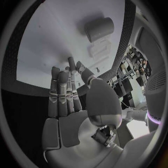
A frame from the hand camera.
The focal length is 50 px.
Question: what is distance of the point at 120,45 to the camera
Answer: 153 millimeters.

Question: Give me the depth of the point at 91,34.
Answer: It's 69 millimeters away.

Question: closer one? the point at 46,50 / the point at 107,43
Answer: The point at 46,50 is nearer.

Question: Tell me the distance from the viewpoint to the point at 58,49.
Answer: Roughly 89 millimeters from the viewpoint.

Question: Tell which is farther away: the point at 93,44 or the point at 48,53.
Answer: I think the point at 93,44.

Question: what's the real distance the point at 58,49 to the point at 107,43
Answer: My estimate is 151 millimeters.

